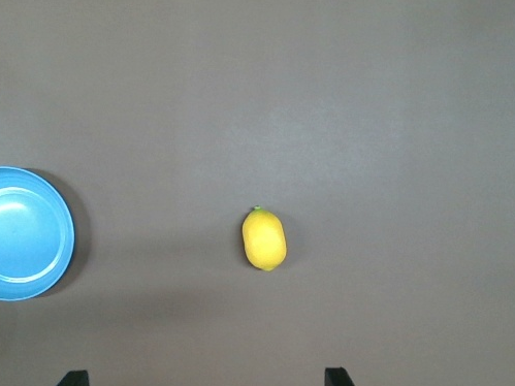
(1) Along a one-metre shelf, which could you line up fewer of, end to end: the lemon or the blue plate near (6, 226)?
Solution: the blue plate
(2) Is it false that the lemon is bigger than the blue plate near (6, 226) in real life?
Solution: yes
